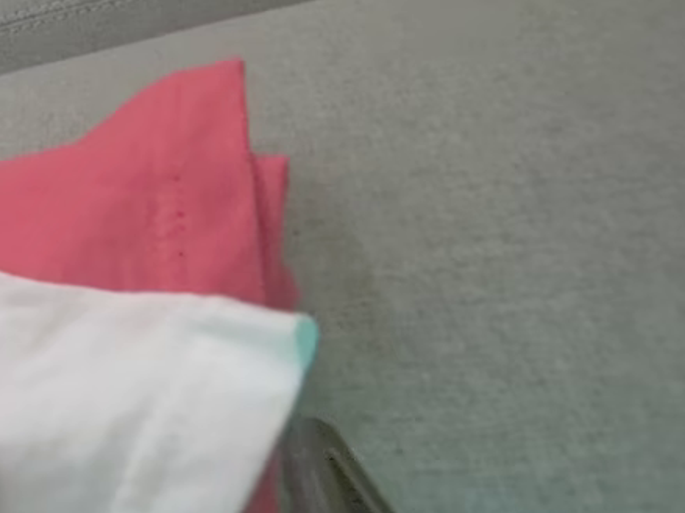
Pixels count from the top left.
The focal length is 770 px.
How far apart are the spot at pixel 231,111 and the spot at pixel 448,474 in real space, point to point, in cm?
Best guess: 7 cm.
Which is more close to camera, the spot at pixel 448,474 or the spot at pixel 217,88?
Pretty sure it's the spot at pixel 448,474.
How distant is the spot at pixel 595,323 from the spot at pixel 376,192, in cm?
About 6 cm, straight-line.
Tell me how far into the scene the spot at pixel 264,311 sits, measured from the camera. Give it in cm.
About 11 cm from the camera.
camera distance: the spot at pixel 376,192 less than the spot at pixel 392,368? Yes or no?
no
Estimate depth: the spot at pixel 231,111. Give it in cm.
14 cm from the camera.
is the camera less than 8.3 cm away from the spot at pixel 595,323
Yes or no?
no
